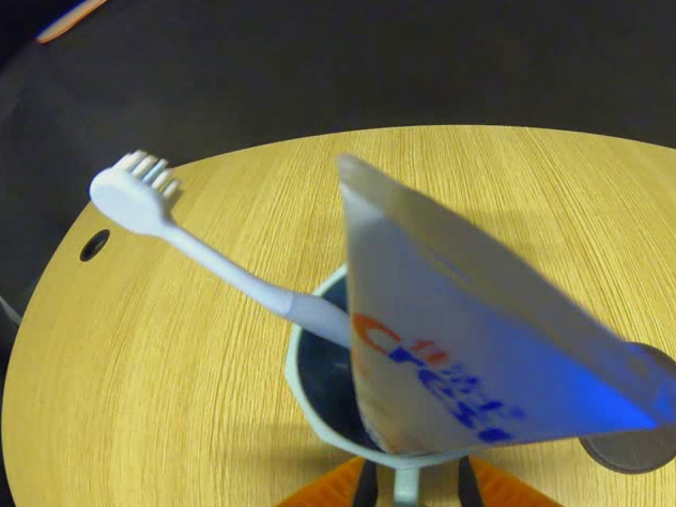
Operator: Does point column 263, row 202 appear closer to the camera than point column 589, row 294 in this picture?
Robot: no
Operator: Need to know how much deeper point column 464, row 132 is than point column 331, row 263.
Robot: Something like 9.3 cm.
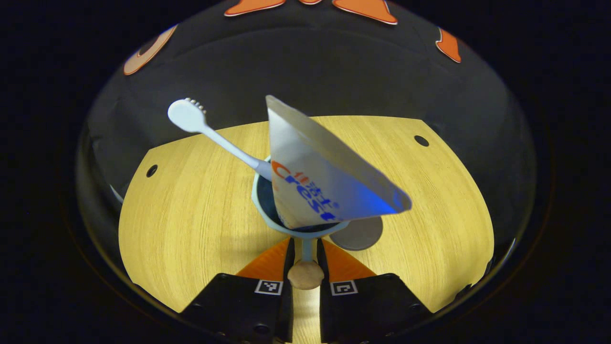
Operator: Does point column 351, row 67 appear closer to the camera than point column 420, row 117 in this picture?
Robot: yes
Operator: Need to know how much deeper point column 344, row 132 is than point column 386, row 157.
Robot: Something like 5.5 cm.
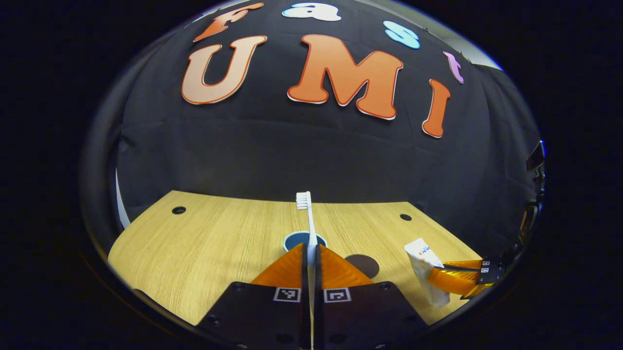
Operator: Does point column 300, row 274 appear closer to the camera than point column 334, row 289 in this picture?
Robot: no
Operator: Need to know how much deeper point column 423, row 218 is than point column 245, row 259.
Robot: Something like 27.6 cm.
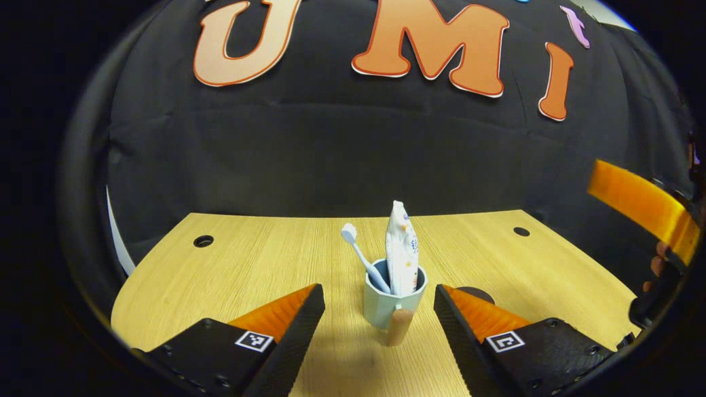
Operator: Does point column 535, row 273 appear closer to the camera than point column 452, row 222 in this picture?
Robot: yes
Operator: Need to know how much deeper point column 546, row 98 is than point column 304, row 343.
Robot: Something like 31.6 cm.
